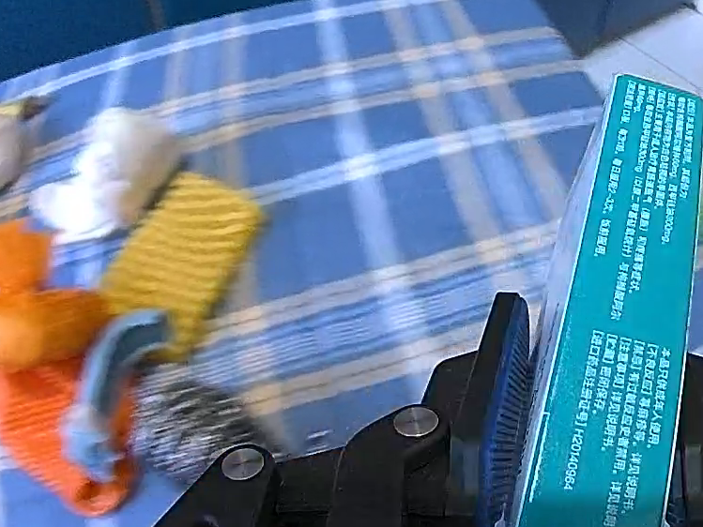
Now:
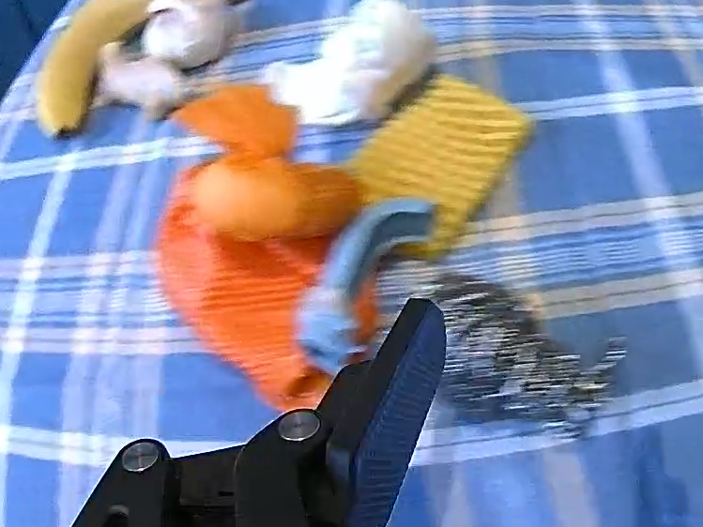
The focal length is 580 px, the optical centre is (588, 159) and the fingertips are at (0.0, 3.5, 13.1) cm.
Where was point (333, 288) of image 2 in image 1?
[87, 405]
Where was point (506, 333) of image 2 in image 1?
[212, 438]
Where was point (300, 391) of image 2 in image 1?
[88, 497]
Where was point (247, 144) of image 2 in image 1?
[4, 283]
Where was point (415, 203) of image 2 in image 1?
[147, 315]
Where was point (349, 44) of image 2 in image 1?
[93, 161]
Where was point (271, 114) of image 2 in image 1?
[25, 248]
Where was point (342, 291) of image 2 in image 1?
[93, 407]
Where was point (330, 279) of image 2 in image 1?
[84, 397]
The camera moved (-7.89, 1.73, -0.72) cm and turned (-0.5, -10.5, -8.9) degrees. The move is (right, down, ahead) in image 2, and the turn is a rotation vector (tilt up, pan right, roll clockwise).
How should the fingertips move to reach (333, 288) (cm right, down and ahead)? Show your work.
Same point in image 1: (87, 405)
Lens distortion: too large to triangulate
Depth: about 16.8 cm
Right of the camera: about -8.1 cm
Down from the camera: about 4.1 cm
From the fingertips = (right, down, depth) - fingertips = (-8.1, 4.1, 16.8) - (0.0, 3.5, 13.1) = (-8.1, 0.6, 3.7) cm
Would the fingertips close on that exact spot? no
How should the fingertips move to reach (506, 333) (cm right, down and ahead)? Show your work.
Same point in image 1: (212, 438)
Lens distortion: too large to triangulate
Depth: about 17.5 cm
Right of the camera: about -2.6 cm
Down from the camera: about 5.5 cm
From the fingertips = (right, down, depth) - fingertips = (-2.6, 5.5, 17.5) - (0.0, 3.5, 13.1) = (-2.6, 2.0, 4.4) cm
Would the fingertips close on that exact spot? no
